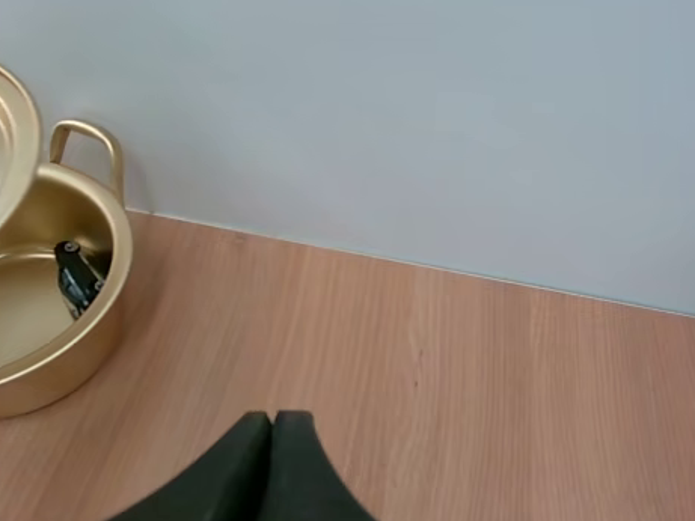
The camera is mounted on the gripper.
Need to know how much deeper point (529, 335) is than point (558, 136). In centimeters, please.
7.2 cm

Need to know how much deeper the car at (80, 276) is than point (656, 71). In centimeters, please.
6.9 cm

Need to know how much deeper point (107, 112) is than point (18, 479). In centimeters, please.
6.2 cm

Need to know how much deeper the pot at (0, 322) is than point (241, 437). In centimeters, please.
27.2 cm

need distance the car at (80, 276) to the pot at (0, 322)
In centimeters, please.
7.0 cm

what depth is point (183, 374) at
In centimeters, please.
36.1 cm

